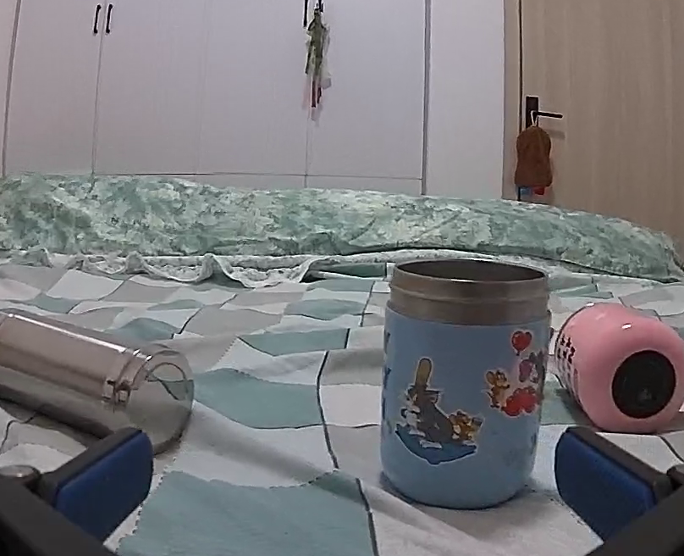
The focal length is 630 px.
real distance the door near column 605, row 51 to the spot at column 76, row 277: 221.2 cm.
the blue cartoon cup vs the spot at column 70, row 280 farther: The spot at column 70, row 280.
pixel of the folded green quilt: column 275, row 225
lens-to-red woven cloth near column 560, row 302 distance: Red woven cloth not found.
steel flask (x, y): column 85, row 381
